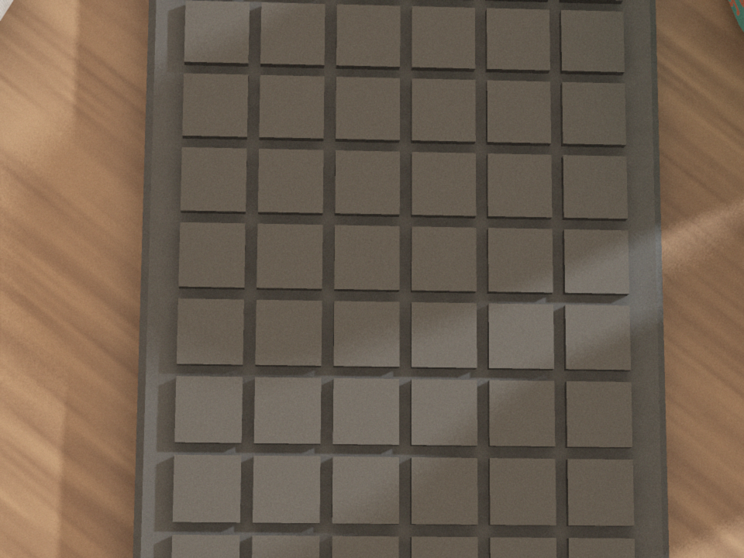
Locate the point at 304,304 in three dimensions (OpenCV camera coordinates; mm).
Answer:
(-17, 6, 450)

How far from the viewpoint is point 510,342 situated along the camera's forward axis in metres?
0.452

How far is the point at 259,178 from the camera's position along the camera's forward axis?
45.6 cm

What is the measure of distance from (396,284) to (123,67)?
3.65 inches

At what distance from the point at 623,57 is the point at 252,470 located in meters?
0.140

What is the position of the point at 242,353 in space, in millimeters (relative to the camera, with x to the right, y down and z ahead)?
(-31, 18, 447)

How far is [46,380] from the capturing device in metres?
0.460

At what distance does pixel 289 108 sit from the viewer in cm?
45.9

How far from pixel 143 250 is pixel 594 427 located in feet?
0.389

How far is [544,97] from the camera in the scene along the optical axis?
46.4cm

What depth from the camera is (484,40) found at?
469 mm

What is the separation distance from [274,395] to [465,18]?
10.7cm

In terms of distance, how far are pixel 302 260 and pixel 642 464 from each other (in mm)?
97

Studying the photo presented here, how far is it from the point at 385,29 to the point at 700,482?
139 mm

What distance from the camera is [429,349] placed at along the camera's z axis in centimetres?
45.0

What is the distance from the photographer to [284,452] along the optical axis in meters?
0.446

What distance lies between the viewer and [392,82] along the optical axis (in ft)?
1.517

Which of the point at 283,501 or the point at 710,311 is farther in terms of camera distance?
the point at 710,311

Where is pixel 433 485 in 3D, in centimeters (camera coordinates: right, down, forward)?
(1.5, 5.0, 44.4)
